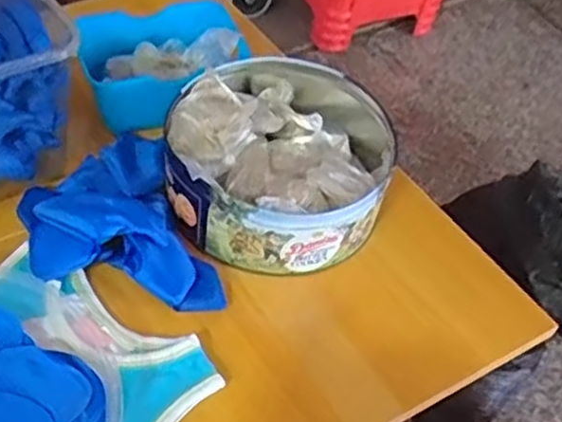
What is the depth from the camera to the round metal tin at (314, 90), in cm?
61.2
